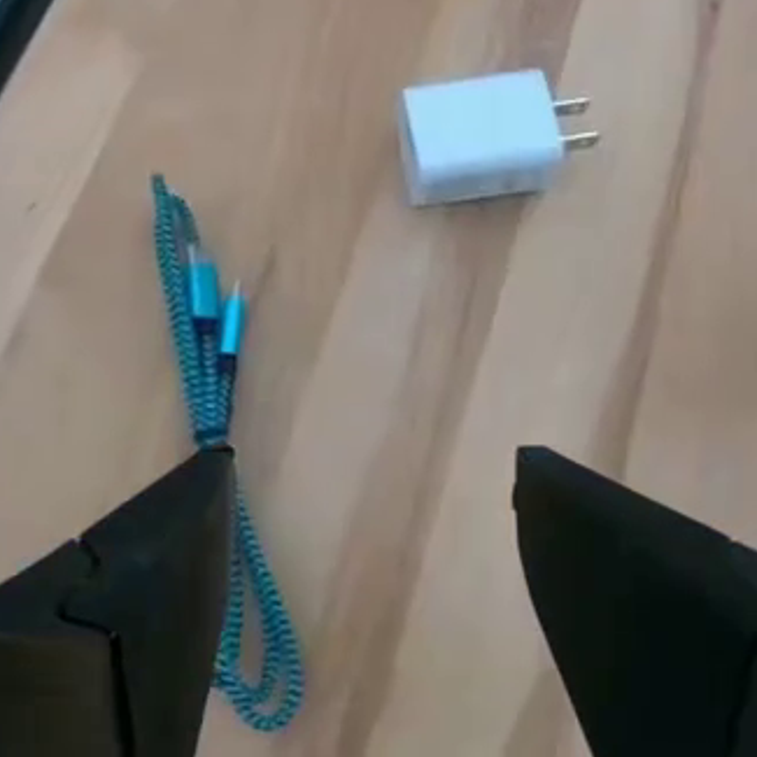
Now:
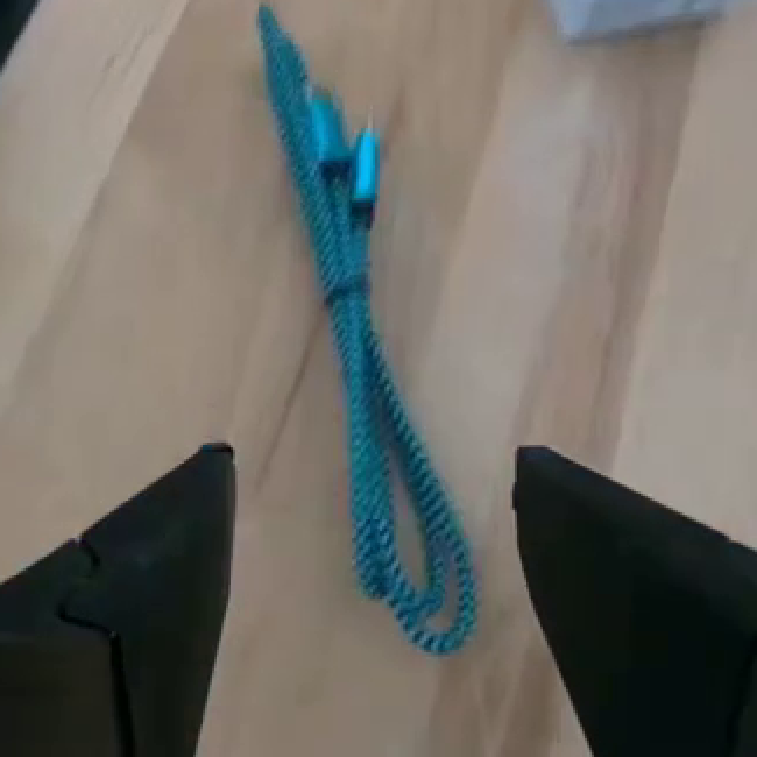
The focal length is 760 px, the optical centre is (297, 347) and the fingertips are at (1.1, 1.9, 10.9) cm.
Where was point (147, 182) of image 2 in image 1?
[58, 318]
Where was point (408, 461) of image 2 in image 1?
[254, 576]
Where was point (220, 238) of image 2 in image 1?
[114, 373]
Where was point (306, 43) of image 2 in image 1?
[195, 202]
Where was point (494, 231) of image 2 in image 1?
[339, 379]
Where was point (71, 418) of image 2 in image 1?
out of view
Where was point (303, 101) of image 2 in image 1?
[185, 261]
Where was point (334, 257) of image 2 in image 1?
[200, 402]
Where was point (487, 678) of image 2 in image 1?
[306, 749]
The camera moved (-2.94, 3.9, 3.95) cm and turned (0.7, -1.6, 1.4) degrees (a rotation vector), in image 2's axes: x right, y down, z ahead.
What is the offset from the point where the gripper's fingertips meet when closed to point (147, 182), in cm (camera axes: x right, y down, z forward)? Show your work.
Match in image 1: (58, 318)
Lens distortion: small
With the camera's turn undone = (58, 318) rotated by (-0.7, 1.6, -1.4) degrees = (81, 333)
Disparity in y = 333 − 182 = 151 px
Pixels from centre = 333 − 347 = -14 px
Depth = (focal length × move down − pixels from centre × move ahead) / disparity = (760 × 3.9 − (-14) × 3.95) / 151 = (2964 − (-55.3)) / 151 = 3019.3 / 151 = 20.0 cm
Right of the camera = (x − centre x) × depth / focal length = (147 − 297) × 20.0 / 760 = -3.9 cm
Down from the camera = (y − centre y) × depth / focal length = (182 − 347) × 20.0 / 760 = -4.3 cm
From the fingertips = (right, down, depth) − fingertips = (-3.9, -4.3, 20.0) − (1.1, 1.9, 10.9) = (-5.0, -6.2, 9.1) cm
Would the fingertips close on that exact spot? no
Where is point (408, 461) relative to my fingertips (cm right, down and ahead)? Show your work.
Match in image 1: (254, 576)
Lens distortion: small
With the camera's turn undone = (254, 576) rotated by (-0.7, 1.6, -1.4) degrees = (281, 587)
Disparity in x = 281 − 408 = -127 px
Pixels from centre = 281 − 297 = -16 px
Depth = (focal length × move right − pixels from centre × move ahead) / disparity = (760 × (-2.94) − (-16) × 3.95) / (-127) = (-2234.4 − (-63.2)) / (-127) = -2171.2 / (-127) = 17.1 cm
Right of the camera = (x − centre x) × depth / focal length = (408 − 297) × 17.1 / 760 = 2.5 cm
Down from the camera = (y − centre y) × depth / focal length = (461 − 347) × 17.1 / 760 = 2.6 cm
From the fingertips = (right, down, depth) − fingertips = (2.5, 2.6, 17.1) − (1.1, 1.9, 10.9) = (1.4, 0.7, 6.2) cm
Would the fingertips close on that exact spot? no
